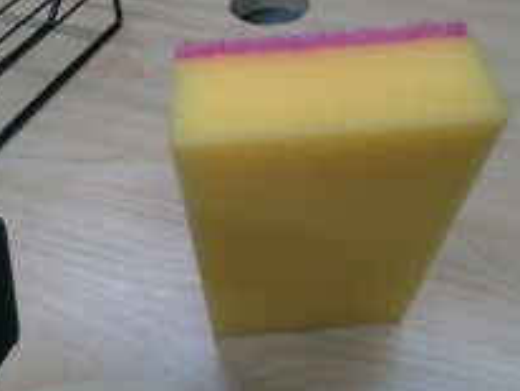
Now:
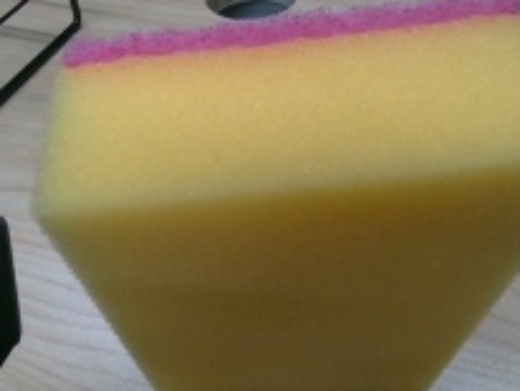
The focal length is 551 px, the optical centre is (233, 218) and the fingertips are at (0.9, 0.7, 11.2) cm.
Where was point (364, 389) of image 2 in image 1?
[358, 309]
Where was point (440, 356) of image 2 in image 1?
[413, 278]
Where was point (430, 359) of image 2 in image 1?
[406, 280]
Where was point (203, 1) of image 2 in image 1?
[227, 7]
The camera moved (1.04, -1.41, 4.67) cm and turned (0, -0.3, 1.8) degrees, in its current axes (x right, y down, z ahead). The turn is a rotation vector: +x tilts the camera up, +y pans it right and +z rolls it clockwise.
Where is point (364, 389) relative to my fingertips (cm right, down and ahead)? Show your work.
Same point in image 1: (358, 309)
Lens distortion: small
Without the rotation = (358, 309) rotated by (0, 0.3, -1.8) degrees = (364, 305)
Shift in y = 305 - 389 = -84 px
Pixels from centre = 305 - 218 = 87 px
Depth = (focal length * move down - pixels from centre * move ahead) / shift = (551 * (-1.41) - 87 * 4.67) / (-84) = (-776.91 - 406.29) / (-84) = -1183.2 / (-84) = 14.1 cm
Right of the camera = (x - centre x) * depth / focal length = (364 - 233) * 14.1 / 551 = 3.4 cm
Down from the camera = (y - centre y) * depth / focal length = (389 - 218) * 14.1 / 551 = 4.4 cm
Offset = (right, down, depth) - fingertips = (3.4, 4.4, 14.1) - (0.9, 0.7, 11.2) = (2.5, 3.7, 2.9) cm
Between the fingers? no
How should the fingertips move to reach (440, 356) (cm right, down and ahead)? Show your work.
Same point in image 1: (413, 278)
Lens distortion: small
Without the rotation = (413, 278) rotated by (0, 0.3, -1.8) degrees = (418, 272)
Shift in y = 272 - 356 = -84 px
Pixels from centre = 272 - 218 = 54 px
Depth = (focal length * move down - pixels from centre * move ahead) / shift = (551 * (-1.41) - 54 * 4.67) / (-84) = (-776.91 - 252.18) / (-84) = -1029.09 / (-84) = 12.3 cm
Right of the camera = (x - centre x) * depth / focal length = (440 - 233) * 12.3 / 551 = 4.6 cm
Down from the camera = (y - centre y) * depth / focal length = (356 - 218) * 12.3 / 551 = 3.1 cm
Offset = (right, down, depth) - fingertips = (4.6, 3.1, 12.3) - (0.9, 0.7, 11.2) = (3.7, 2.4, 1.1) cm
Between the fingers? no
